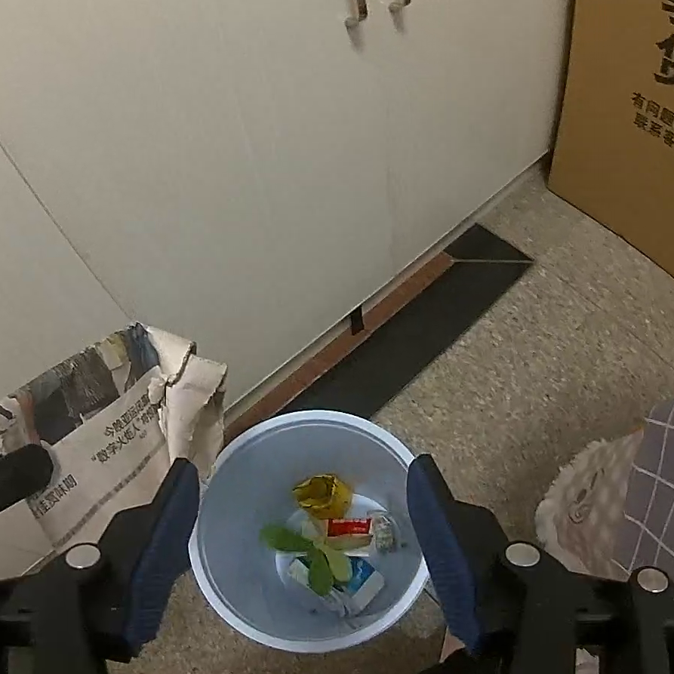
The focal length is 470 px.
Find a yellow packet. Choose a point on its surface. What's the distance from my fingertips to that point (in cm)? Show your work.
Where the fingertips would meet: at (306, 477), depth ≈ 12.9 cm
Yellow packet: at (323, 494), depth ≈ 62.7 cm
Ahead = object depth − fingertip depth = 62.7 − 12.9 = 49.8 cm
Right of the fingertips ≈ 2.8 cm
Down from the fingertips ≈ 16.7 cm
Distance = √(ahead² + right² + down²) = √(49.8² + 2.8² + 16.7²) = 52.6 cm
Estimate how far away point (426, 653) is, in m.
0.543
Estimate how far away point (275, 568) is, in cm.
59.7
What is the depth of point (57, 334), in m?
0.423
